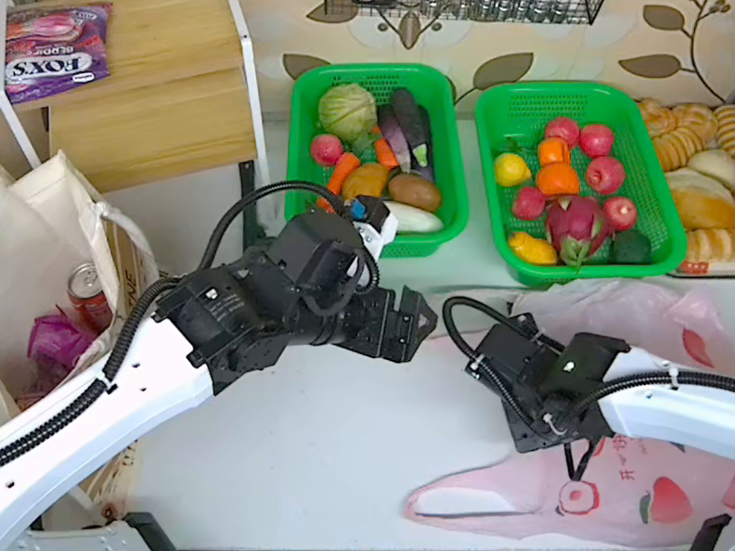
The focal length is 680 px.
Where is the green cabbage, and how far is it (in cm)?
(348, 108), 111.7 cm
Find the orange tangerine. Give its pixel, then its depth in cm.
(558, 178), 106.2 cm
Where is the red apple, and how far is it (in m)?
(606, 176), 1.069 m
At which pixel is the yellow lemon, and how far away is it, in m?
(510, 170), 1.091 m
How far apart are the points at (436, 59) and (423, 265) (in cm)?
36.0
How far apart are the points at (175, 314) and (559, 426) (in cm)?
34.2
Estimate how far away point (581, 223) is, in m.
0.965
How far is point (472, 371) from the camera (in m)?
0.686
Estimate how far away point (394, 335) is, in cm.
63.8
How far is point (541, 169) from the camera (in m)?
1.080
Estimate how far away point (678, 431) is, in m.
0.526
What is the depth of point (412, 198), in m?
1.043
